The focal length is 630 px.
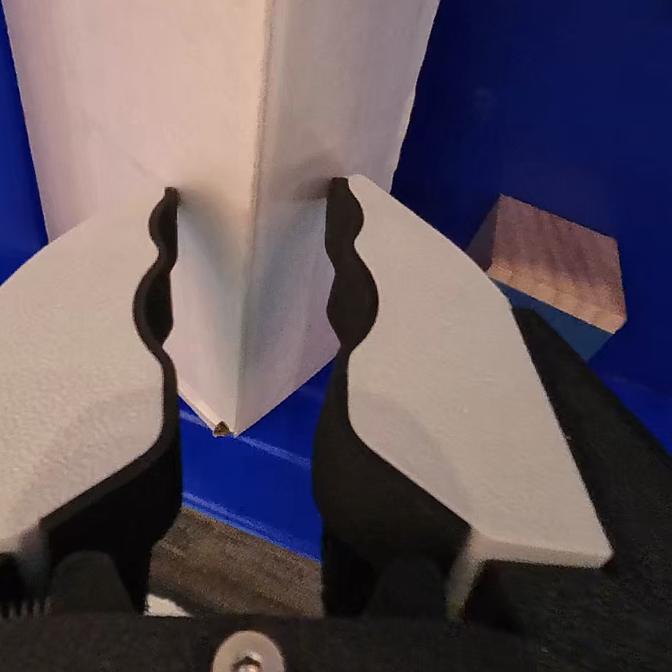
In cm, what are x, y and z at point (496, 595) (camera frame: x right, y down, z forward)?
(1.4, 2.3, 6.8)

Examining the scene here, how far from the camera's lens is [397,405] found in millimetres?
81

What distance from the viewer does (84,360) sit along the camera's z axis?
0.265 ft

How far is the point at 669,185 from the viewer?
0.641 feet

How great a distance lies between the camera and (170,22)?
0.360 ft

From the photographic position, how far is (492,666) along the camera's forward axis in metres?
0.057

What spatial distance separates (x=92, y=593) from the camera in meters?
0.060

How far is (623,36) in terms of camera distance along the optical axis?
0.554ft

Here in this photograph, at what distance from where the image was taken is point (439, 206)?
0.220m

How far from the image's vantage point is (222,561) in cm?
223.5
